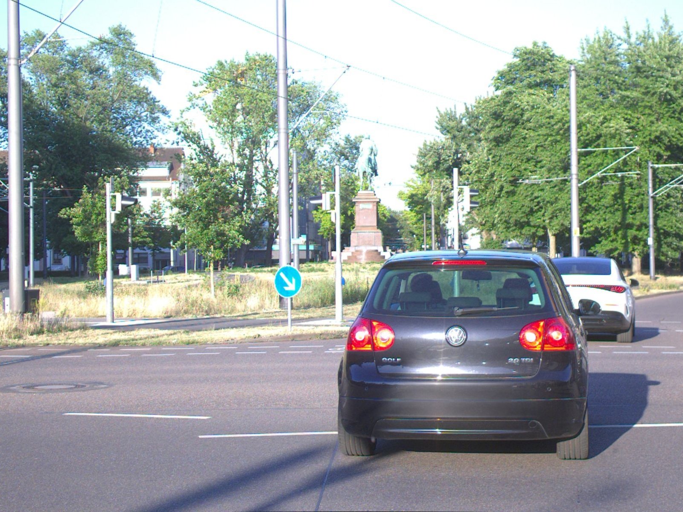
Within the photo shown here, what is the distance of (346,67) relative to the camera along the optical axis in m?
42.4

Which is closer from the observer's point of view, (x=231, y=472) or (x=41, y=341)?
(x=231, y=472)

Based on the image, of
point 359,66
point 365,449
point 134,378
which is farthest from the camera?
point 359,66

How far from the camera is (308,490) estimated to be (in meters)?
9.05

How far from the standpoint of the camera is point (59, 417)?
1339 cm

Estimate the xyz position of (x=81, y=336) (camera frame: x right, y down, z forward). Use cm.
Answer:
(-489, 151, 2758)

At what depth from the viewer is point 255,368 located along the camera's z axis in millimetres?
18449

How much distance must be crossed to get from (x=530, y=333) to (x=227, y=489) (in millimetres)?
2152

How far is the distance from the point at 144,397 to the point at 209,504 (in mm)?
6575

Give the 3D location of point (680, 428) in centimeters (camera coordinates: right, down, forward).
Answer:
(277, 140, 1195)

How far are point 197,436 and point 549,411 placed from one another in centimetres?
359

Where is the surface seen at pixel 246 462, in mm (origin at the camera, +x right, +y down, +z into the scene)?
(-660, 1436, 10235)

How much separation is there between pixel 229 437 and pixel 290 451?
1147 mm

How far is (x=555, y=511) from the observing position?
8436 mm

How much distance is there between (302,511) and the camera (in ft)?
27.3

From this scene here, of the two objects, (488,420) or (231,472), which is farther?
(231,472)

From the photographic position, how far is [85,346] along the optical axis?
2448 centimetres

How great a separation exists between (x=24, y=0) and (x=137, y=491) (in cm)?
2062

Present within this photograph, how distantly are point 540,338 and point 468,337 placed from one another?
1.55 feet

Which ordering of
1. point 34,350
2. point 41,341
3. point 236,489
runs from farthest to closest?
point 41,341 → point 34,350 → point 236,489

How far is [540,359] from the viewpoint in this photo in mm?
9265

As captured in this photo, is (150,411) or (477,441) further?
(150,411)

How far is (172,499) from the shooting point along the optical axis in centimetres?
876
